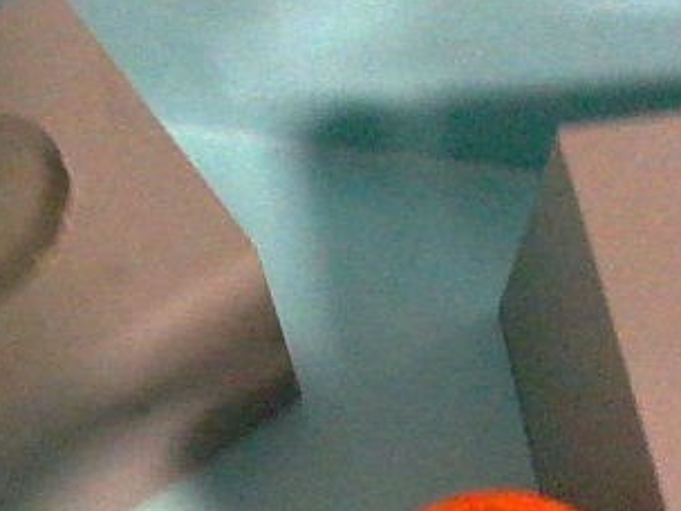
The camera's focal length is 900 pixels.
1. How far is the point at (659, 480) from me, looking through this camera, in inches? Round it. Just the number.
6
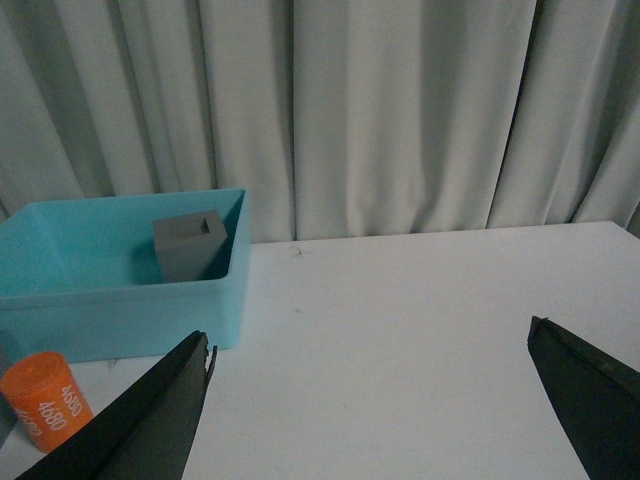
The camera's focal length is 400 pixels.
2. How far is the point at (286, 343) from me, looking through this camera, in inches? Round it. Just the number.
18
